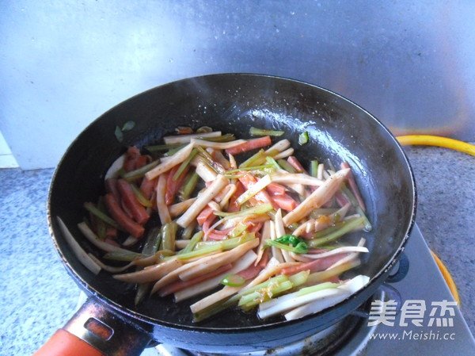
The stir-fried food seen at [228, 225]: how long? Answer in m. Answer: 0.222 metres
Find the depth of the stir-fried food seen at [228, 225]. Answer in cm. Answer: 43.3 centimetres
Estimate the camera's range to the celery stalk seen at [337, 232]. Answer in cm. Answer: 42.5 centimetres
